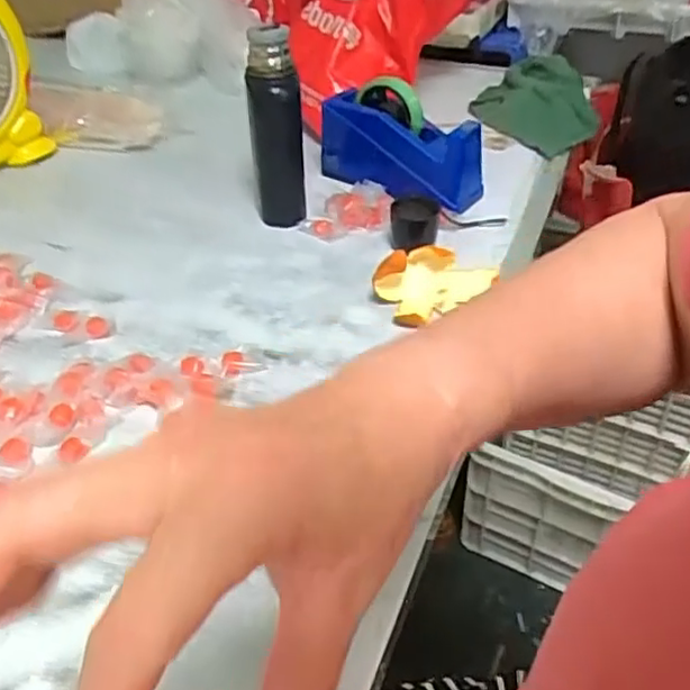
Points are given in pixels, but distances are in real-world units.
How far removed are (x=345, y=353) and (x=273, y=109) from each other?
0.284m

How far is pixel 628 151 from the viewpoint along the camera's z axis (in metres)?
0.822

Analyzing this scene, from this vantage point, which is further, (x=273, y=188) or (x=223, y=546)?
(x=273, y=188)

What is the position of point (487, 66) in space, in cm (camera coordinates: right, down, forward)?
(24.5, -47.9, 121.8)

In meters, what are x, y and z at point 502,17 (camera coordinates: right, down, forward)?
(0.290, -0.602, 1.300)

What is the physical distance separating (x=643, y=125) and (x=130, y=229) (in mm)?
609

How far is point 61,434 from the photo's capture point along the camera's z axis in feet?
1.889

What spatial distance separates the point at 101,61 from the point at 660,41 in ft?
3.342

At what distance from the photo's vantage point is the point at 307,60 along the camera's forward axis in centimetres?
99.5

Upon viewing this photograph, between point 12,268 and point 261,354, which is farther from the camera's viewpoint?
point 12,268

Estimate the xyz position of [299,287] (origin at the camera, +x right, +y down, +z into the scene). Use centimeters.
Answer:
(-4.6, -5.9, 72.2)

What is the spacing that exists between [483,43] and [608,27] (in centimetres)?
22.7

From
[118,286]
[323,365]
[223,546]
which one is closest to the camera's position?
[223,546]

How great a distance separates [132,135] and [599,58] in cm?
82.8

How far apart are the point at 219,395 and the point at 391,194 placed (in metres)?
0.378

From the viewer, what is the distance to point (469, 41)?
1190 mm

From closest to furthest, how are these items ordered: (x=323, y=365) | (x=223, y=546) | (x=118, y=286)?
(x=223, y=546) → (x=323, y=365) → (x=118, y=286)

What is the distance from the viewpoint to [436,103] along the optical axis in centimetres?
115.4

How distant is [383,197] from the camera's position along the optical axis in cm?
83.8

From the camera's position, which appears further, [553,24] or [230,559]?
[553,24]

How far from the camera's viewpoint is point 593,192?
32.12 inches

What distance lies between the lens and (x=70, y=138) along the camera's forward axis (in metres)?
1.035

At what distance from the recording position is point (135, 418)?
0.590 metres
